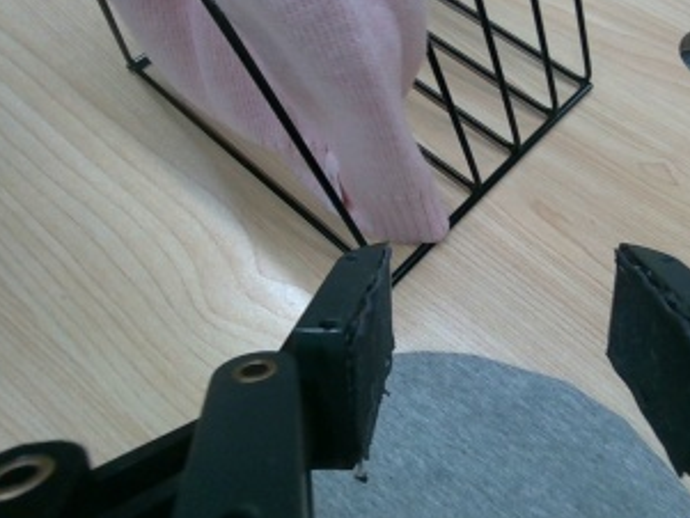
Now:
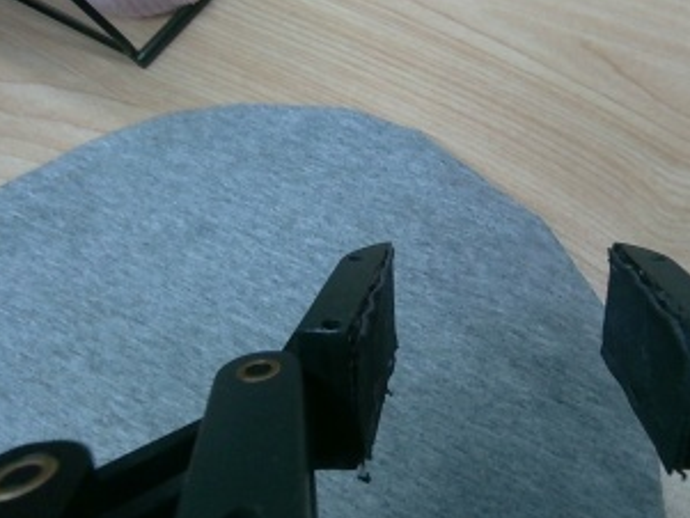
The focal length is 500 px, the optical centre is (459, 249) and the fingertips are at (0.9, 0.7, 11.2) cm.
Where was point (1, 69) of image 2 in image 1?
[264, 265]
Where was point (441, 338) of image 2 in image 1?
out of view
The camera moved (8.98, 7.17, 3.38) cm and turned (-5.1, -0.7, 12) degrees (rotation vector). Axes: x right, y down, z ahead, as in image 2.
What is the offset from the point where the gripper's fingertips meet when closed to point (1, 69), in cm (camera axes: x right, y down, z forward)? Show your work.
Match in image 1: (264, 265)
Lens distortion: small
With the camera's turn undone = (264, 265) rotated by (5.1, 0.7, -12) degrees = (274, 260)
Disparity in x = 274 − 1 = 273 px
Pixels from centre = 274 − 459 = -185 px
Depth = (focal length × move right − pixels from centre × move ahead) / disparity = (500 × 8.98 − (-185) × 3.38) / 273 = (4490 − (-625.3)) / 273 = 5115.3 / 273 = 18.7 cm
Right of the camera ≈ -17.3 cm
Down from the camera ≈ -6.8 cm
Offset = (right, down, depth) − fingertips = (-17.3, -6.8, 18.7) − (0.9, 0.7, 11.2) = (-18.2, -7.5, 7.5) cm
Between the fingers? no
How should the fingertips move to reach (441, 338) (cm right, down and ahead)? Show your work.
Match in image 1: out of view, so can't triangulate
Depth ≈ 13.5 cm
Right of the camera = (x − centre x) × depth / focal length = (441 − 459) × 13.5 / 500 = -0.5 cm
Down from the camera = (y − centre y) × depth / focal length = (338 − 249) × 13.5 / 500 = 2.4 cm
Offset = (right, down, depth) − fingertips = (-0.5, 2.4, 13.5) − (0.9, 0.7, 11.2) = (-1.4, 1.7, 2.3) cm
Between the fingers? no
